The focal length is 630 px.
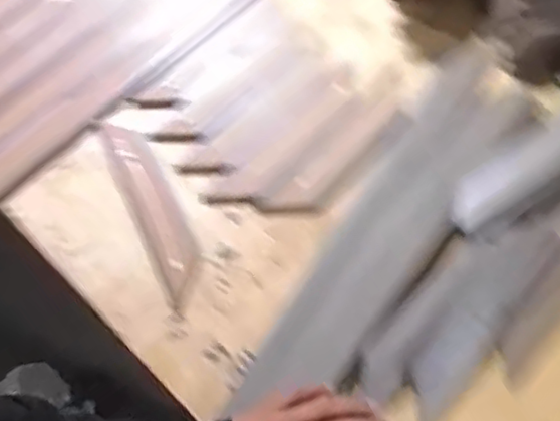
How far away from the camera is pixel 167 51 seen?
27.78 inches

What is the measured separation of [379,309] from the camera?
58.6cm

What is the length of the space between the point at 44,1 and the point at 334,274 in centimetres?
46.7

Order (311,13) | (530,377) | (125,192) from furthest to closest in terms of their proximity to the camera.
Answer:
(311,13), (125,192), (530,377)

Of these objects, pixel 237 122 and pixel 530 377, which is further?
pixel 237 122

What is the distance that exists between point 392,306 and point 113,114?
1.176 ft

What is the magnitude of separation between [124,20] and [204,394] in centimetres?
42.4

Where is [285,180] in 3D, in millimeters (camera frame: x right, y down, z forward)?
(5, -31, 653)

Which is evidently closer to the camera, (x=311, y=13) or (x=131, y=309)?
(x=131, y=309)

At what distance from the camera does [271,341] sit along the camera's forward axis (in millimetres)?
593

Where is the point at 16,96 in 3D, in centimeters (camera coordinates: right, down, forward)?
(-29.3, -12.6, 68.3)

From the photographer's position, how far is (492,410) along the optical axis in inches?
23.01

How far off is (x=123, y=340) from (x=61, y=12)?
1.276ft

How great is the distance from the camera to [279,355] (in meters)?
0.581

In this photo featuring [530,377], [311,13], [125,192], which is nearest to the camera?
[530,377]

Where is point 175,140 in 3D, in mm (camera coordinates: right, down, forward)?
(-113, -75, 670)

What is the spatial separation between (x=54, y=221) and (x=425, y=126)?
15.65 inches

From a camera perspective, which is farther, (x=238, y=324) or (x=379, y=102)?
(x=379, y=102)

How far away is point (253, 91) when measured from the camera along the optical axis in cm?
68.2

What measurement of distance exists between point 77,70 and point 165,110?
0.370 ft

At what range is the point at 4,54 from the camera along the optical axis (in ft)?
2.304

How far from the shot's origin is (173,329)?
60.2cm

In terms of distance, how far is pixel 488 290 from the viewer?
0.581m
